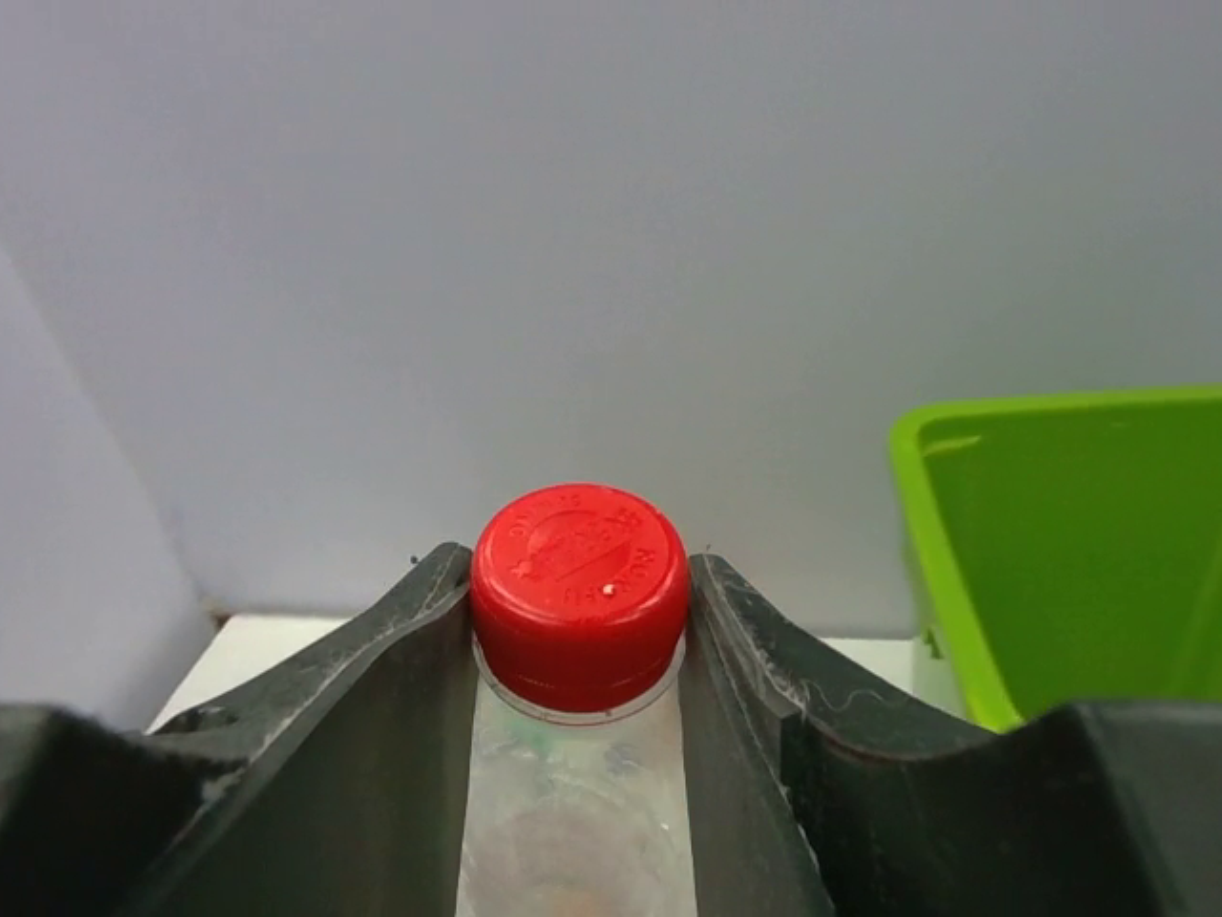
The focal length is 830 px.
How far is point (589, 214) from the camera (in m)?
0.69
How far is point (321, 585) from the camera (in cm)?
101.7
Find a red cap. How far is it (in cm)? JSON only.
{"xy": [579, 564], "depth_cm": 11.2}
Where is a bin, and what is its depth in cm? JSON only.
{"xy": [1158, 533], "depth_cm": 59.9}
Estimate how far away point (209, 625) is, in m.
1.08
